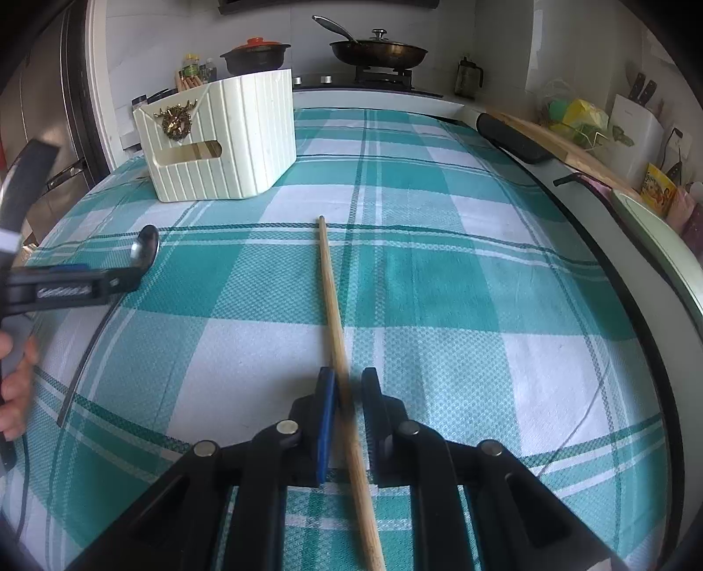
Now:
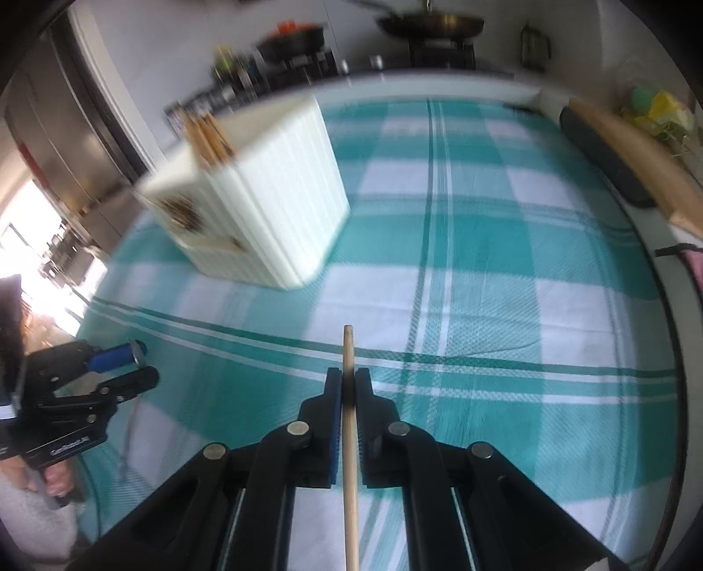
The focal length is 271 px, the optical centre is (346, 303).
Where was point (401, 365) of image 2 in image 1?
[345, 230]
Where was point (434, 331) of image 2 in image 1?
[371, 213]
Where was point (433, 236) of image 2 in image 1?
[365, 171]
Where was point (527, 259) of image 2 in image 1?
[443, 185]
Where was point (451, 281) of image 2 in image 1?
[381, 191]
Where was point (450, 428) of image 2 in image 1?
[398, 267]
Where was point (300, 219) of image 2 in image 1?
[267, 137]
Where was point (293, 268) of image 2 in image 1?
[254, 177]
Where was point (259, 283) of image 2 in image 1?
[217, 196]
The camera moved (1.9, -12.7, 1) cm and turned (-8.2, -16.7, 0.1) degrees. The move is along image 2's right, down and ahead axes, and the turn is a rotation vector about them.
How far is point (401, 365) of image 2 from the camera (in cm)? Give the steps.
Match in image 1: (345, 230)
Lens distortion: small
With the camera's turn undone = (345, 230) rotated by (8.2, 16.7, -0.1) degrees = (428, 182)
Parallax in y = 182 - 365 = -183 px
Pixels from centre = 182 - 303 = -121 px
Depth = (focal length * move down - pixels from centre * move ahead) / parallax = (271 * (-12.7) - (-121) * 1) / (-183) = (-3441.7 - (-121)) / (-183) = -3320.7 / (-183) = 18.1 cm
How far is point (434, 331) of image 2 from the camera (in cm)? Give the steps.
Match in image 1: (371, 213)
Lens distortion: small
With the camera's turn undone = (371, 213) rotated by (8.2, 16.7, -0.1) degrees = (460, 158)
Parallax in y = 158 - 331 = -173 px
Pixels from centre = 158 - 303 = -145 px
Depth = (focal length * move down - pixels from centre * move ahead) / parallax = (271 * (-12.7) - (-145) * 1) / (-173) = (-3441.7 - (-145)) / (-173) = -3296.7 / (-173) = 19.1 cm
